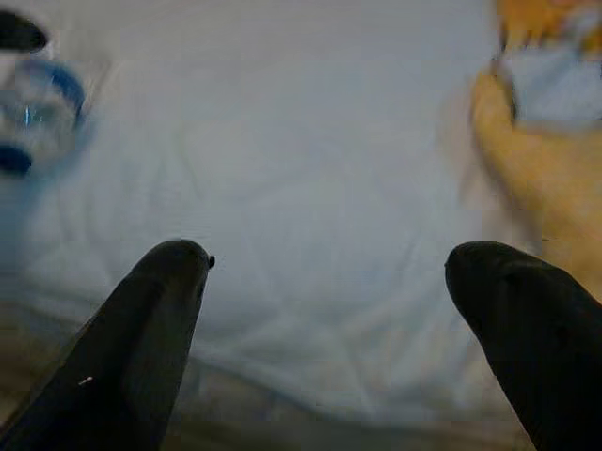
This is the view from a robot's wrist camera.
real distance the surface at <562, 194> to the surface at <360, 47>: 29.0 cm
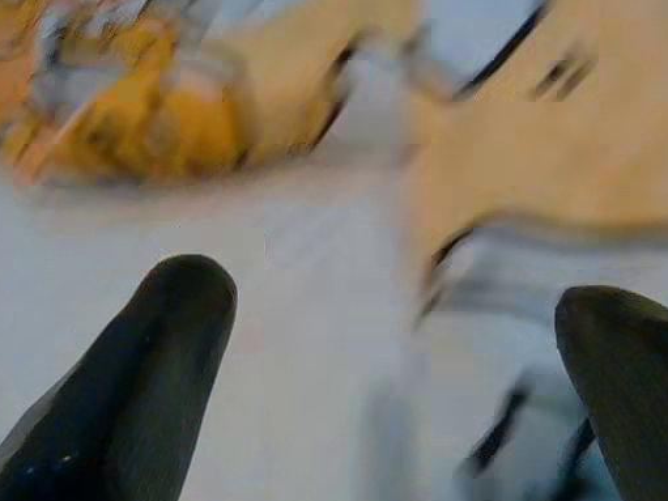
real distance the surface at <152, 202> to the surface at <103, 250>: 4.0 cm
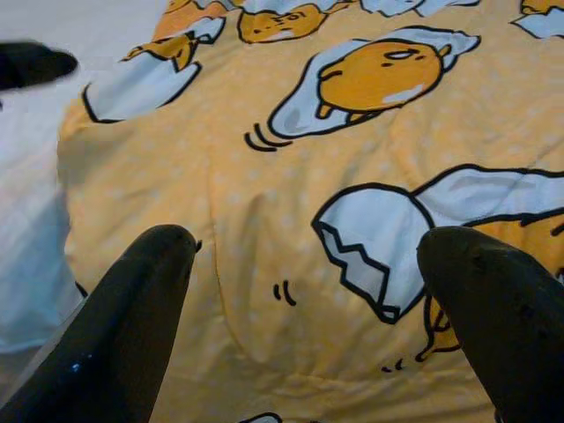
real distance the surface at <283, 210> to the surface at <260, 310>: 8.5 cm
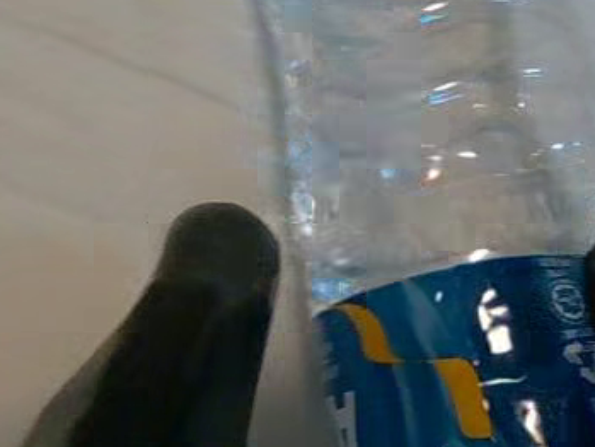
real distance the surface at <251, 302> to the surface at <183, 34>: 7.2 cm
